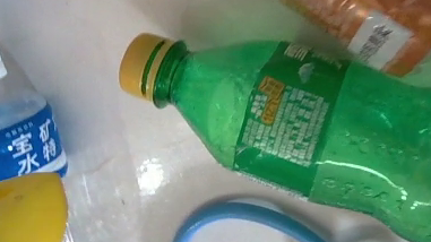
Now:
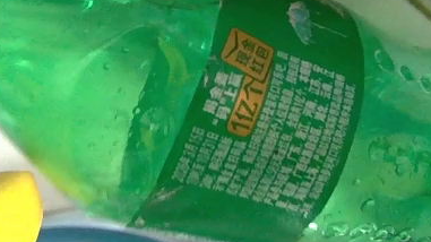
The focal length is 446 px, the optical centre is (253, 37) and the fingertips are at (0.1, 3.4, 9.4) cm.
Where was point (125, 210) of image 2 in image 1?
[230, 160]
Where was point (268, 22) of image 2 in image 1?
[285, 73]
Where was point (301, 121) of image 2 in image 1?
[297, 118]
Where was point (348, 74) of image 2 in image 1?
[326, 96]
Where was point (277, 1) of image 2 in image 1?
[295, 63]
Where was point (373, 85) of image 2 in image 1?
[343, 102]
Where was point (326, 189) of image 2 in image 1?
[314, 154]
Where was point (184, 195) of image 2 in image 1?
[249, 151]
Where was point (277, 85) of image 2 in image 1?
[284, 101]
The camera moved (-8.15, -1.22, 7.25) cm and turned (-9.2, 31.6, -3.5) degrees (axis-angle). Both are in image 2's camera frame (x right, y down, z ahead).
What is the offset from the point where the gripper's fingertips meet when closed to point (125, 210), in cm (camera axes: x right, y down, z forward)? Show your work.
Same point in image 1: (230, 160)
Lens distortion: small
Without the rotation = (230, 160) rotated by (9.2, -31.6, 3.5) degrees = (-56, 91)
Shift in x = -56 − 125 = -181 px
Pixels from centre = -56 − 253 = -309 px
Depth = (focal length × move right − pixels from centre × move ahead) ÷ shift = (446 × (-8.15) − (-309) × 7.25) ÷ (-181) = (-3634.9 − (-2240.25)) ÷ (-181) = -1394.65 ÷ (-181) = 7.7 cm
Right of the camera = (x − centre x) × depth ÷ focal length = (125 − 253) × 7.7 ÷ 446 = -2.2 cm
Down from the camera = (y − centre y) × depth ÷ focal length = (210 − 37) × 7.7 ÷ 446 = 3.0 cm
Offset = (right, down, depth) − fingertips = (-2.2, 3.0, 7.7) − (0.1, 3.4, 9.4) = (-2.3, -0.4, -1.7) cm
Would the fingertips close on that exact spot? maybe
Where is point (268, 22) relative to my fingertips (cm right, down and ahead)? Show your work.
Same point in image 1: (285, 73)
Lens distortion: small
Without the rotation = (285, 73) rotated by (9.2, -31.6, 3.5) degrees = (20, -7)
Shift in x = 20 − 268 = -248 px
Pixels from centre = 20 − 253 = -233 px
Depth = (focal length × move right − pixels from centre × move ahead) ÷ shift = (446 × (-8.15) − (-233) × 7.25) ÷ (-248) = (-3634.9 − (-1689.25)) ÷ (-248) = -1945.65 ÷ (-248) = 7.8 cm
Right of the camera = (x − centre x) × depth ÷ focal length = (268 − 253) × 7.8 ÷ 446 = 0.3 cm
Down from the camera = (y − centre y) × depth ÷ focal length = (22 − 37) × 7.8 ÷ 446 = -0.3 cm
Offset = (right, down, depth) − fingertips = (0.3, -0.3, 7.8) − (0.1, 3.4, 9.4) = (0.2, -3.7, -1.6) cm
Would the fingertips close on that exact spot? no
